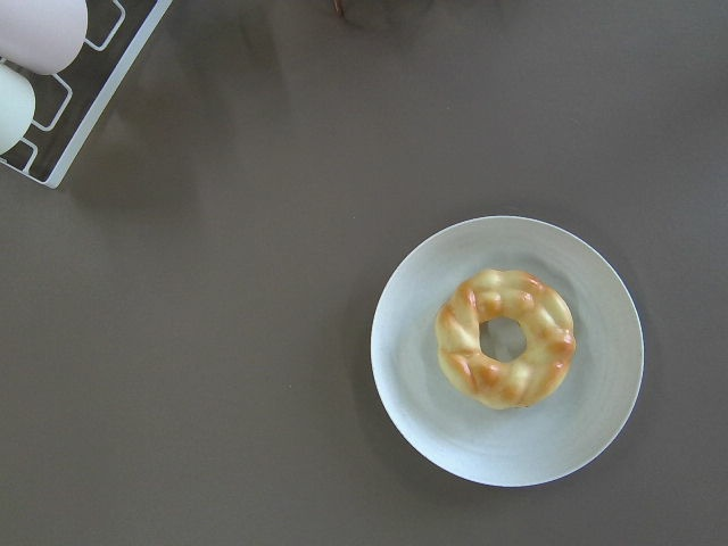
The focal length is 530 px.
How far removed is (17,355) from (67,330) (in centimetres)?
4.8

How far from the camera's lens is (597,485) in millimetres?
401

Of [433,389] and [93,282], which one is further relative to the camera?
[93,282]

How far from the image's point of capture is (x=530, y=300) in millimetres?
399

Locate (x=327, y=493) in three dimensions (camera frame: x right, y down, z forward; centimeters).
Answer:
(-2.9, 17.0, 41.4)

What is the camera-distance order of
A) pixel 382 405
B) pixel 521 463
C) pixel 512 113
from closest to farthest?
pixel 521 463, pixel 382 405, pixel 512 113

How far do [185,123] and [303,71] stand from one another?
0.374ft

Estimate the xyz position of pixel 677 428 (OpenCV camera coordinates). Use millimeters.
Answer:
(239, 116, 402)

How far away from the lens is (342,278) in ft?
1.44

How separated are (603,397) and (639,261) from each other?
11.5 cm

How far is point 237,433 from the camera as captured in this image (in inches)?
16.81

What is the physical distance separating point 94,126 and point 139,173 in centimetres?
6.5

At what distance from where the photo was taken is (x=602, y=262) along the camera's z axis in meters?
0.40

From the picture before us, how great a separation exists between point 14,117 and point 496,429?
42.5cm

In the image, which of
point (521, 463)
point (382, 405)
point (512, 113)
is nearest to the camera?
point (521, 463)

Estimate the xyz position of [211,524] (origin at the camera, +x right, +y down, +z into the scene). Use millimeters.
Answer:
(-121, 197, 418)

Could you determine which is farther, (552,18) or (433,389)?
(552,18)

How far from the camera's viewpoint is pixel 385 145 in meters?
0.45

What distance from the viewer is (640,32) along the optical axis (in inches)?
17.74

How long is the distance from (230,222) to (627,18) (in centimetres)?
38.4

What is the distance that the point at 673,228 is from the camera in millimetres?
425

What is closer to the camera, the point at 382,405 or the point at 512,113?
the point at 382,405

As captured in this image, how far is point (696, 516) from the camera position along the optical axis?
0.39 m
